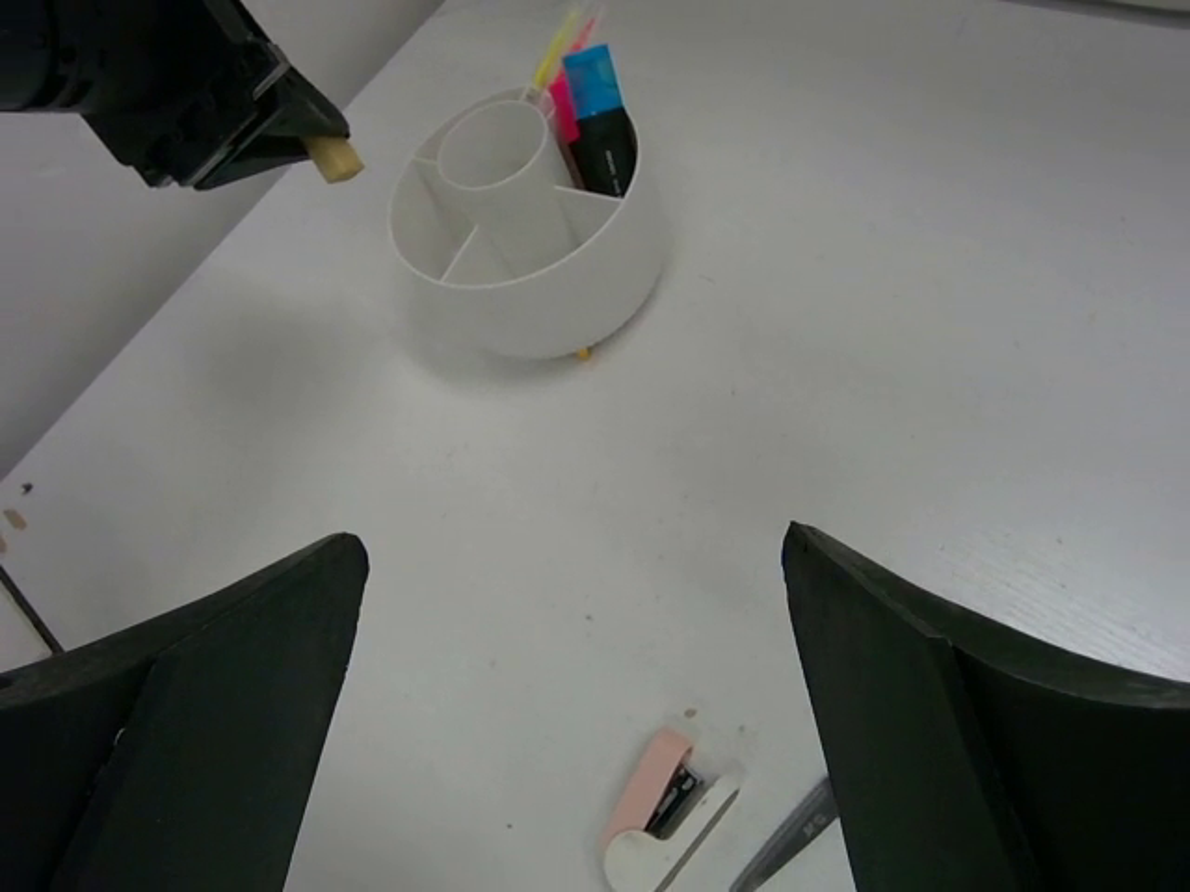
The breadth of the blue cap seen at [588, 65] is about 25 mm.
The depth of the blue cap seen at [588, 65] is 384 mm.
